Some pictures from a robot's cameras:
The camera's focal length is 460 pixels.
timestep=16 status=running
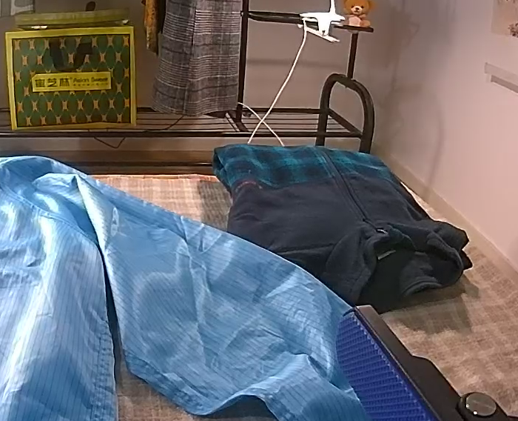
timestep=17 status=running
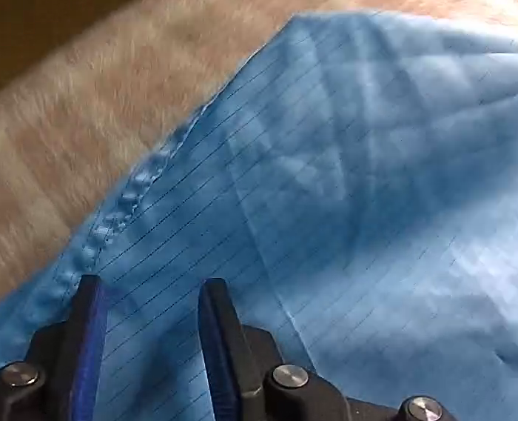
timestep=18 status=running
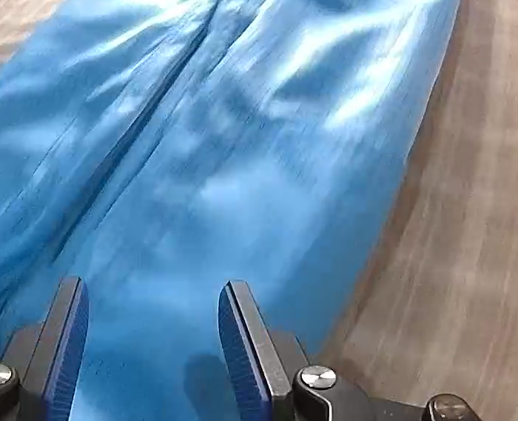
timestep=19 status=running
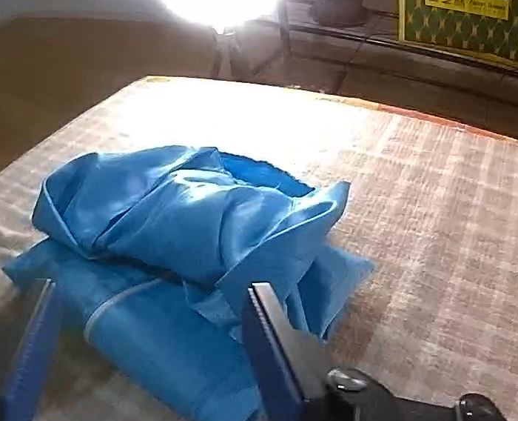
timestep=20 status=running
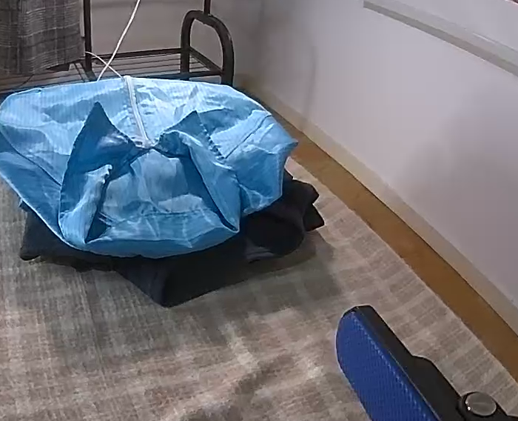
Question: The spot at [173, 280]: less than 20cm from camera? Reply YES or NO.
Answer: NO.

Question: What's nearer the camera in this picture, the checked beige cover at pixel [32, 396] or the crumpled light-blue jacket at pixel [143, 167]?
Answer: The checked beige cover.

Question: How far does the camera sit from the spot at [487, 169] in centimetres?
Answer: 91.5cm.

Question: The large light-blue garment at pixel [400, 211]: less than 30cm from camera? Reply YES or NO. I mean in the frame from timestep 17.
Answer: YES.

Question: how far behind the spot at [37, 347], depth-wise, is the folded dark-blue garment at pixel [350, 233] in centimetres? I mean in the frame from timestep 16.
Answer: 20.6cm.

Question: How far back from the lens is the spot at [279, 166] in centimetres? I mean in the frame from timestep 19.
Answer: 53.8cm.

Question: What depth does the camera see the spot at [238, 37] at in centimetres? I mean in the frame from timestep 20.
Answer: 167.2cm.

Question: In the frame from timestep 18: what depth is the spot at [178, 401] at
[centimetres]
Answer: 15.7cm.

